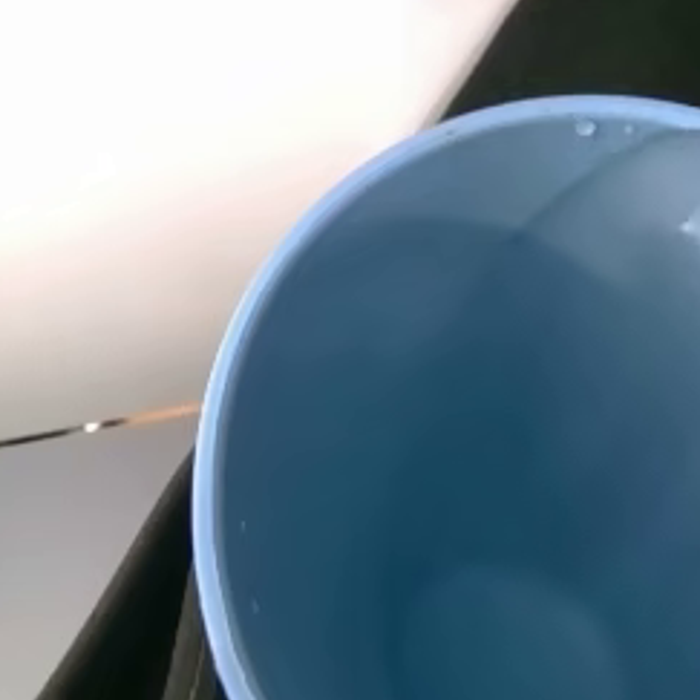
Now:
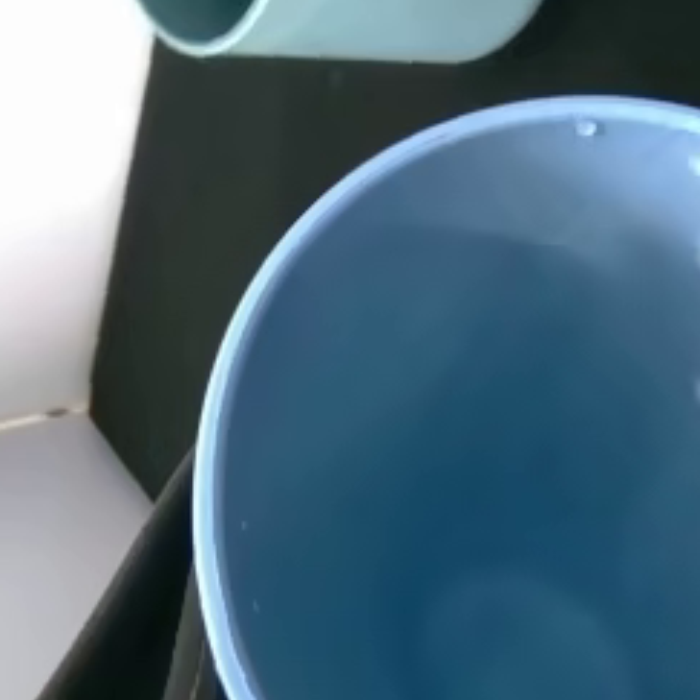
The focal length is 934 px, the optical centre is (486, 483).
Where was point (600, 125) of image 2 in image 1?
moved
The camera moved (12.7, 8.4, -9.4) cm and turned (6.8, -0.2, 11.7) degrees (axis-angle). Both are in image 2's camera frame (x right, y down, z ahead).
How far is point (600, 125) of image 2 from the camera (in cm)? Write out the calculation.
Match in image 1: it moved, so can't triangulate
Depth ≈ 8.6 cm
